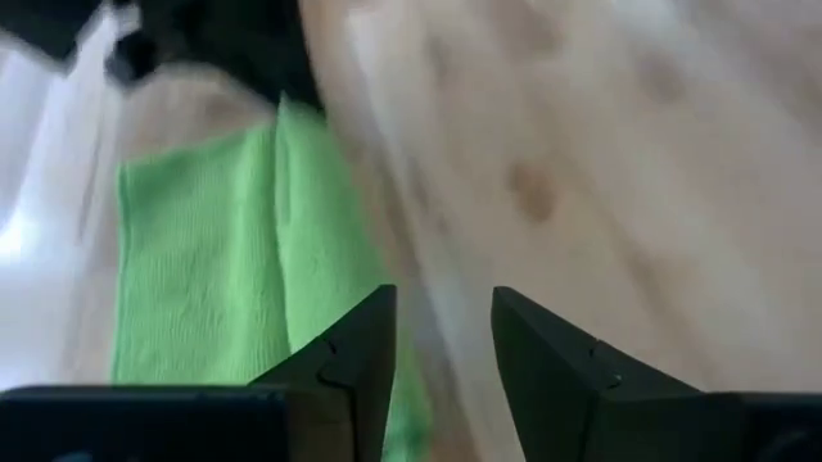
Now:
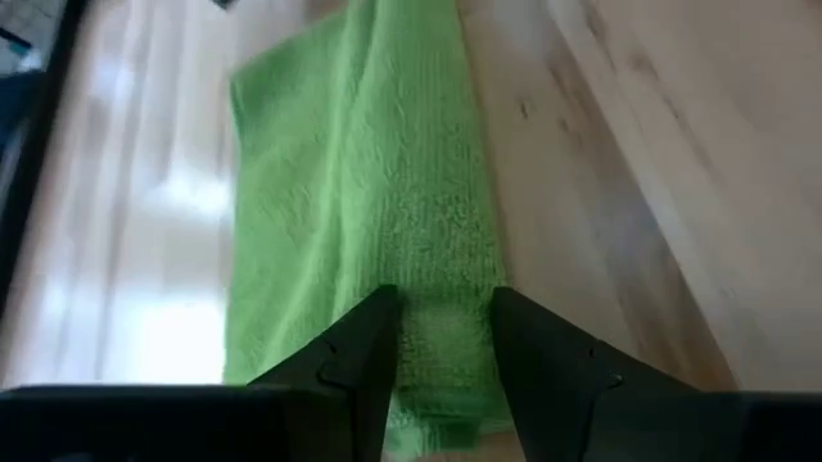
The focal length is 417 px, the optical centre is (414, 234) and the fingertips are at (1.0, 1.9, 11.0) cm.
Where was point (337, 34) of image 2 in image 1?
[231, 157]
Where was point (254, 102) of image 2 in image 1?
[145, 196]
